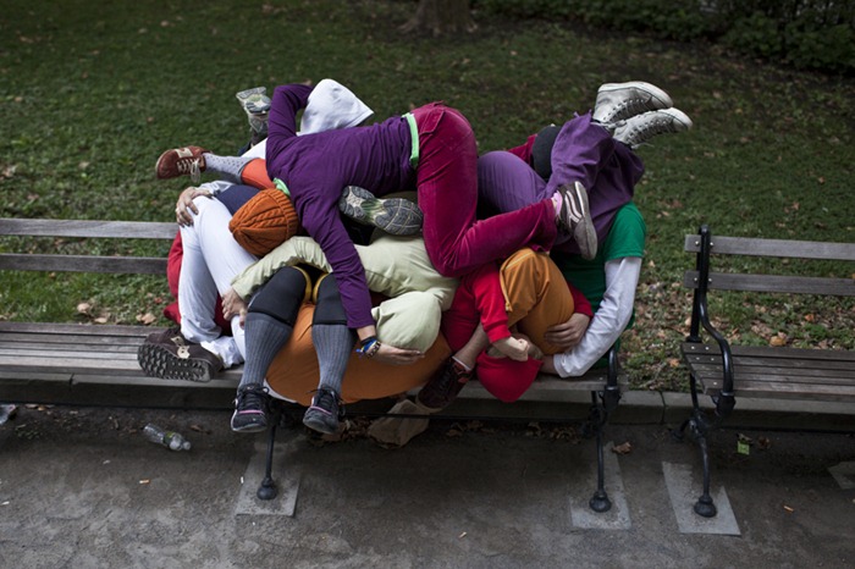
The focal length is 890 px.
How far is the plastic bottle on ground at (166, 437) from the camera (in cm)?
429.3
